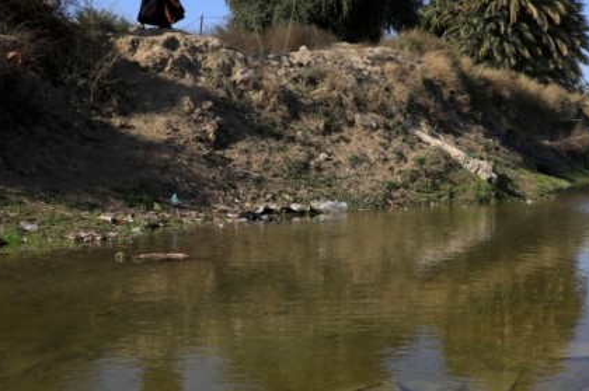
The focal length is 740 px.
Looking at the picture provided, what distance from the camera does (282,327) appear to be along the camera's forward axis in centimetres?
729

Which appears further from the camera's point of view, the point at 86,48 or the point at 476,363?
the point at 86,48

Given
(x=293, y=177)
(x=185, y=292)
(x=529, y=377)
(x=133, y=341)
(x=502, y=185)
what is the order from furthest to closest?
(x=502, y=185) > (x=293, y=177) > (x=185, y=292) > (x=133, y=341) > (x=529, y=377)

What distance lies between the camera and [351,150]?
70.1ft

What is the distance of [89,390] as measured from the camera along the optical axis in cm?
563

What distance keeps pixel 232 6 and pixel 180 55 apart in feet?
59.2

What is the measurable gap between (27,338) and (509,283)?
220 inches

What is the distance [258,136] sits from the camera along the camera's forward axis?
20.2 meters

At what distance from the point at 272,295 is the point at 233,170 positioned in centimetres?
968

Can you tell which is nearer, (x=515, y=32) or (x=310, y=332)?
(x=310, y=332)

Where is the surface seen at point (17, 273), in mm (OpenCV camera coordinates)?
(-3384, 965, 9730)

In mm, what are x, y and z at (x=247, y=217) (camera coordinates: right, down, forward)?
(-939, 457, 15562)

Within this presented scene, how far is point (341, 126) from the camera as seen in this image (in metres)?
22.4

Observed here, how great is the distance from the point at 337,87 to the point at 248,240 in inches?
463

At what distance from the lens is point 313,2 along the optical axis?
3558 centimetres

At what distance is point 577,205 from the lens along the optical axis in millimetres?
20688

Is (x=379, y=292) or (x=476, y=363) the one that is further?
(x=379, y=292)

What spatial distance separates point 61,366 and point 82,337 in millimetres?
821

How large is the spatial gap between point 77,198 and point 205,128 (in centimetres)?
540

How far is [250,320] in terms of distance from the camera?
24.8 feet

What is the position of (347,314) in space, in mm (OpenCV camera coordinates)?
(556, 1240, 7733)

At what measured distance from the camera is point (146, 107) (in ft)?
62.7

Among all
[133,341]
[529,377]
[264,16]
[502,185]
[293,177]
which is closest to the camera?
[529,377]
